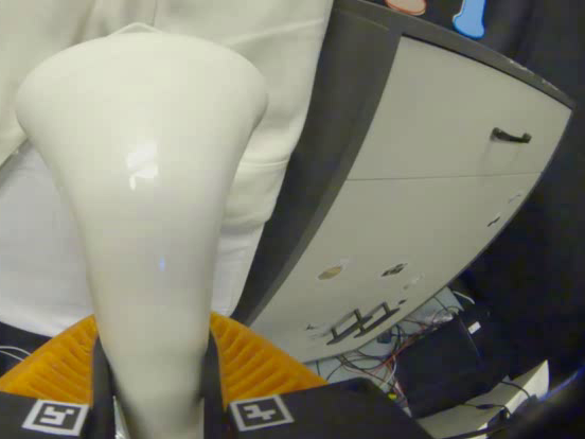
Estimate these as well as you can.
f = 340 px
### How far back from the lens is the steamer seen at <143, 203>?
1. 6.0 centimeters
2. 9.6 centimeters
2

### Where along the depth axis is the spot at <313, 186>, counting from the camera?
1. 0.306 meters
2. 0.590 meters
1

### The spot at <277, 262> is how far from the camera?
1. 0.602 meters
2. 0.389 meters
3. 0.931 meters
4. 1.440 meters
2

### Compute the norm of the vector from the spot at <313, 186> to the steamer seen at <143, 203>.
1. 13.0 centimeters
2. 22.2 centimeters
2

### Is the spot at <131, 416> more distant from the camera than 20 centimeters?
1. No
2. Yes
1

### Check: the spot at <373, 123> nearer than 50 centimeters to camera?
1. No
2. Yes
2

